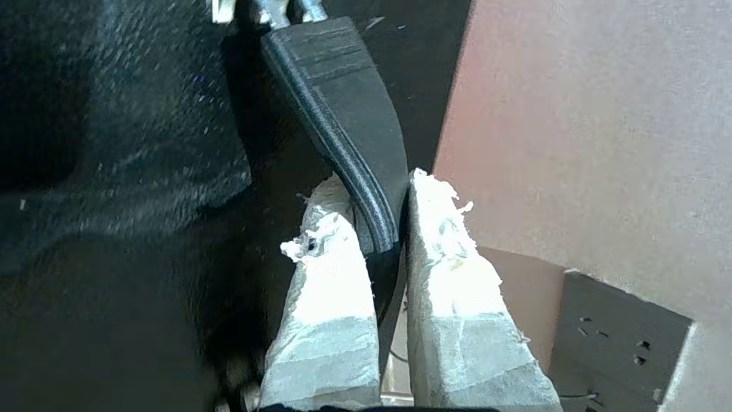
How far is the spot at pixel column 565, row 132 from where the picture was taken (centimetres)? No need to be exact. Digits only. 31
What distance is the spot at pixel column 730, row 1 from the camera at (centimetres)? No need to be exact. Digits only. 22
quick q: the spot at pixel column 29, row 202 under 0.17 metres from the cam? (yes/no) yes
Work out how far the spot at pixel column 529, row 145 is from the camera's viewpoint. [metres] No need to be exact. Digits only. 0.34
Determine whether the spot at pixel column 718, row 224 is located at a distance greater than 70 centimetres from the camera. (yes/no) no
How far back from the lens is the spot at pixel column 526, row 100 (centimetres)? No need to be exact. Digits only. 32
